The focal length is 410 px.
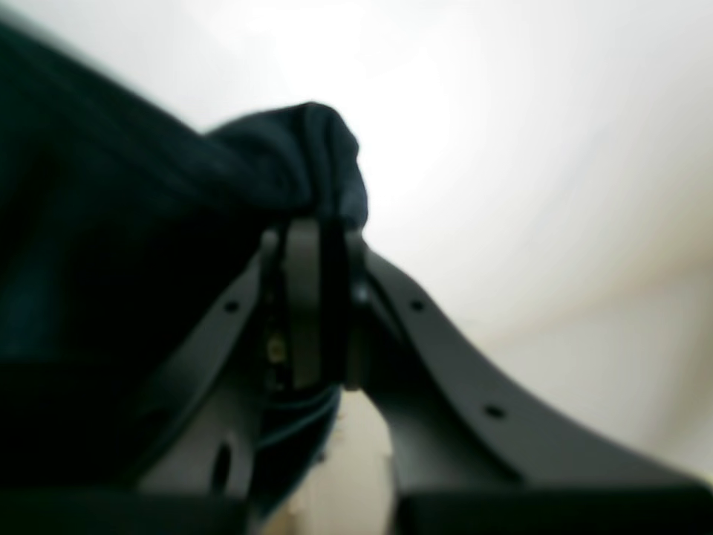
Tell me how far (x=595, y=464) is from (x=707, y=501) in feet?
0.037

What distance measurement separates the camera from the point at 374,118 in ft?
2.097

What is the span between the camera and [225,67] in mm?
549

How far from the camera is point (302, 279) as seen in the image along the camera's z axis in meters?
0.098

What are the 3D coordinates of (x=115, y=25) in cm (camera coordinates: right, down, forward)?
(-30.6, -30.7, 49.1)

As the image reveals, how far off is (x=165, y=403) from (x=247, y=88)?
0.603m

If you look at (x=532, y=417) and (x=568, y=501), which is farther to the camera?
(x=532, y=417)

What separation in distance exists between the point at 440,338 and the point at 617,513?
37mm

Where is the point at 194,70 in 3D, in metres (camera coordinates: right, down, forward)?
(-0.224, -0.271, 0.545)

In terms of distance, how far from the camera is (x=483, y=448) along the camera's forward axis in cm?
5.3

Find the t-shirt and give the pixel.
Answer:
(35,244)

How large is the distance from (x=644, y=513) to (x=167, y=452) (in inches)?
2.04

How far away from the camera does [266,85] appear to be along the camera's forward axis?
57.5 cm

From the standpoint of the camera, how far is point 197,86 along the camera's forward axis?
567 millimetres

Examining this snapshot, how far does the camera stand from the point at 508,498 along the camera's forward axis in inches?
1.49

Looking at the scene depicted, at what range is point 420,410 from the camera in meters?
0.071
